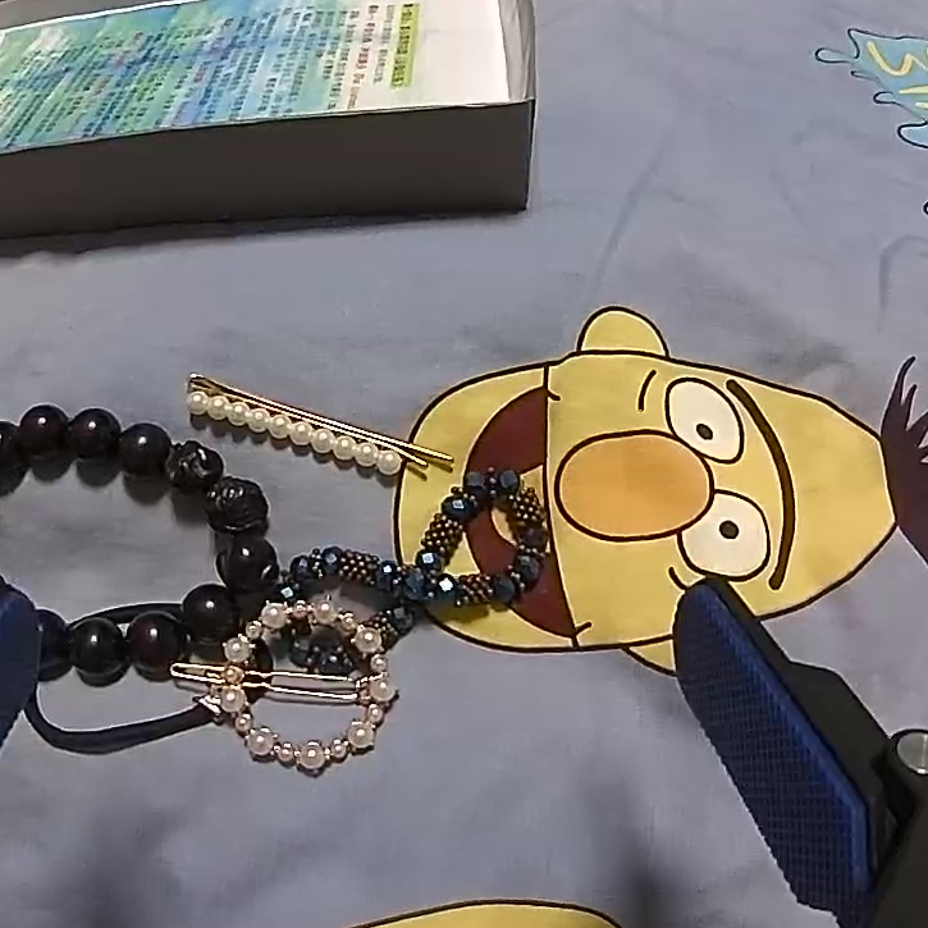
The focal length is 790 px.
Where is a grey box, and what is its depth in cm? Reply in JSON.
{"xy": [383, 161], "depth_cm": 20.8}
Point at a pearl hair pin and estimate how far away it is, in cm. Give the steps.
Pixel: (213, 398)
Endpoints: (186, 393), (424, 469)
Size in pixels = sqrt((424 - 186)**2 + (469 - 393)**2) = 250 px
Real size ~ 6.3 cm
Depth = focal length * real size / size in pixels = 790 * 6.3 / 250 = 19.9 cm
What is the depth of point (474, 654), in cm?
17.2
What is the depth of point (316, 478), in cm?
19.1
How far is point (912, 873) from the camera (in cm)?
4.6
